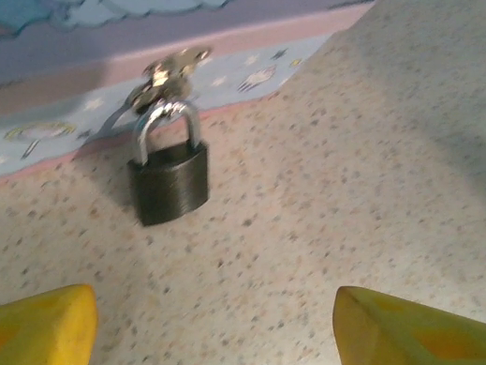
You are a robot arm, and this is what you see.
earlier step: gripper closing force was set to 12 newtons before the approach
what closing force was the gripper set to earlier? it was set to 12 newtons.
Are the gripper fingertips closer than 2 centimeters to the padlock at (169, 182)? no
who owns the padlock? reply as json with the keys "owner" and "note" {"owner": null, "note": "can't tell who owns it from a photo"}
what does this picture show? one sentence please a dark padlock with a shiny metal shackle hangs from a metal latch by a colorful patterned surface, over a speckled light surface, with two yellow gripper fingers at the bottom edges.
